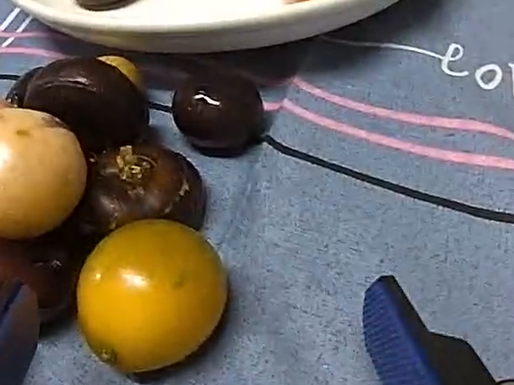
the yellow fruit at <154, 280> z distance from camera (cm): 12.8
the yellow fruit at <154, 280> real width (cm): 4.0
